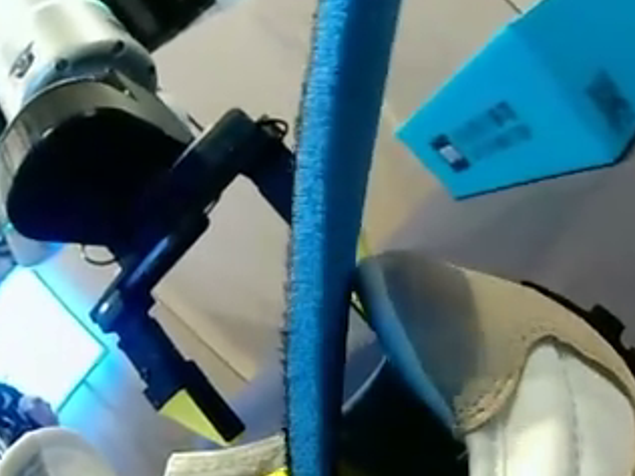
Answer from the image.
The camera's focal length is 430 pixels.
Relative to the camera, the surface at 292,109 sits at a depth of 67.3 inches.
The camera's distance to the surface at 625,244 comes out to 8.1 inches.
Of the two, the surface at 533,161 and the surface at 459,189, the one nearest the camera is the surface at 533,161.
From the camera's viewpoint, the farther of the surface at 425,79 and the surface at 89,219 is the surface at 425,79.
